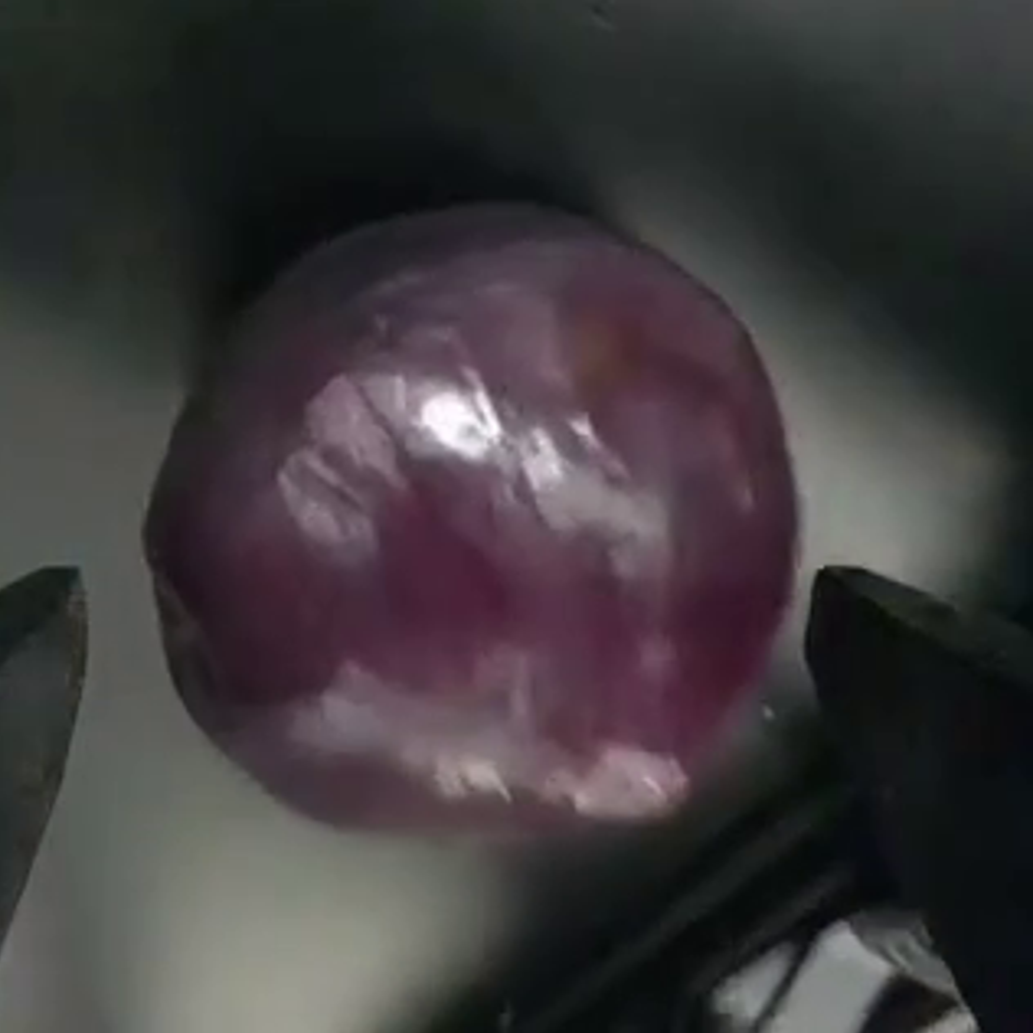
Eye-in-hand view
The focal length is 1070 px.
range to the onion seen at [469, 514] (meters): 0.091
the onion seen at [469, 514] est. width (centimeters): 6.1
